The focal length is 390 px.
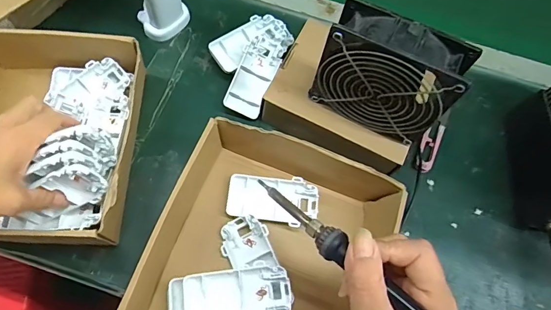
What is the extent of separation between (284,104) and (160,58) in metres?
0.177

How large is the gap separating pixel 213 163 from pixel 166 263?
0.383 ft

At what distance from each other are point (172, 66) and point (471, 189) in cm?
39.1

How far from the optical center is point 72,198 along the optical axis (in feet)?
1.155

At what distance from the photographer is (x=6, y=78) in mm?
445

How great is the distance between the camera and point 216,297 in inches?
14.11

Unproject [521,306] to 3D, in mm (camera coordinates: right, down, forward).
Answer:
(254, 156, 432)

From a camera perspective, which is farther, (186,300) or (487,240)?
(487,240)

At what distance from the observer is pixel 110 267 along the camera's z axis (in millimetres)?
390

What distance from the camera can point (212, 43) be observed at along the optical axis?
0.468m

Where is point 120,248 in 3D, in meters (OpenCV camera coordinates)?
(-0.161, 0.095, 0.397)

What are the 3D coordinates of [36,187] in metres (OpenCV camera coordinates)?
(-0.207, 0.028, 0.326)

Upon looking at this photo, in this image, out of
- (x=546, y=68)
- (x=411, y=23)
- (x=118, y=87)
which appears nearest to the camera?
(x=411, y=23)

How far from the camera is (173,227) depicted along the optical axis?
0.409 meters

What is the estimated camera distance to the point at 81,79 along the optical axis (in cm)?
42.3

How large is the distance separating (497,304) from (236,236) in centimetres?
28.0

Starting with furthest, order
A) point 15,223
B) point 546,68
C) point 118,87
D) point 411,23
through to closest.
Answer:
point 546,68 > point 118,87 > point 15,223 > point 411,23

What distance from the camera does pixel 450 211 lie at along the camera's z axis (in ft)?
1.504

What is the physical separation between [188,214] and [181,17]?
252 millimetres

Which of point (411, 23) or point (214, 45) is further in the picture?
point (214, 45)

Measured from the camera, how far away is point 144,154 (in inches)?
17.11

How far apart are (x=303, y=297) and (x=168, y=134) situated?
0.749 feet

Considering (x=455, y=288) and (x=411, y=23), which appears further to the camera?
(x=455, y=288)
